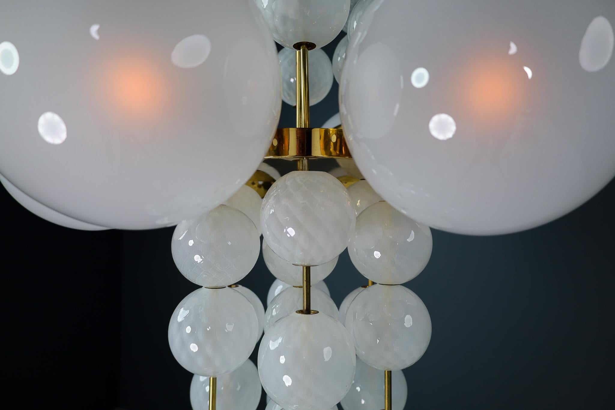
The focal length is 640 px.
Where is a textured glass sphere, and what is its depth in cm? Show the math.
Pixel: (307, 217)
Edges: (305, 171), (310, 264)
Apparent size = √((310 − 305)² + (264 − 171)²) = 93 px
Actual size ≈ 8.5 cm
Distance = focal length × actual size ÷ apparent size = 640 × 8.5 ÷ 93 = 58.5 cm
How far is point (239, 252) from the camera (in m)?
0.622
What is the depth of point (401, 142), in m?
0.441
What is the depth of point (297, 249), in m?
0.575
